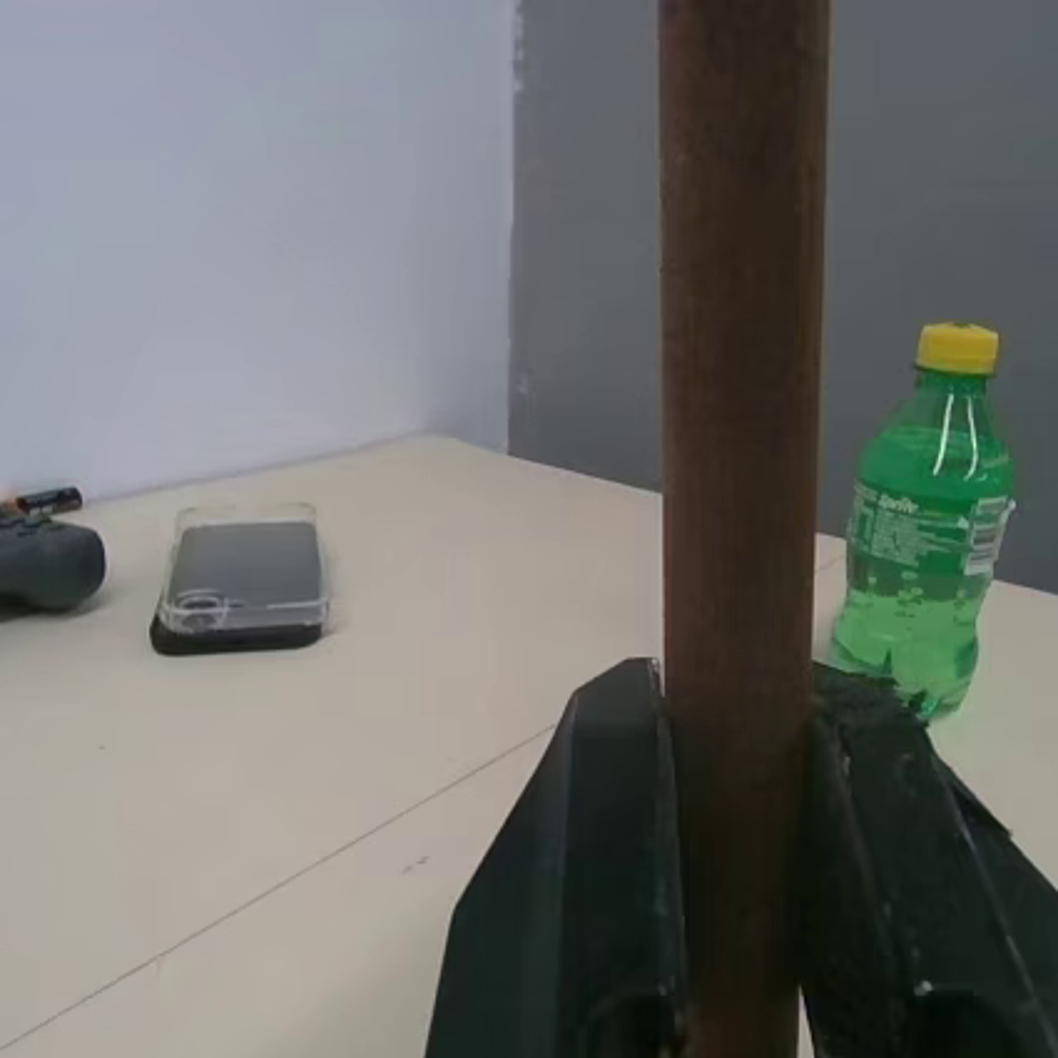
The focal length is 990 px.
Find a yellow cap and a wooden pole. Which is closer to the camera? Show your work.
Yellow cap: pixel (952, 347), depth: about 36.7 cm
Wooden pole: pixel (743, 60), depth: about 6.8 cm
Compare the depths: 6.8 < 36.7
Answer: wooden pole
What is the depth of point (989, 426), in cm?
37.8
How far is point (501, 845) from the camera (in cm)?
7.0
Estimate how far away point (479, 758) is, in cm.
37.2
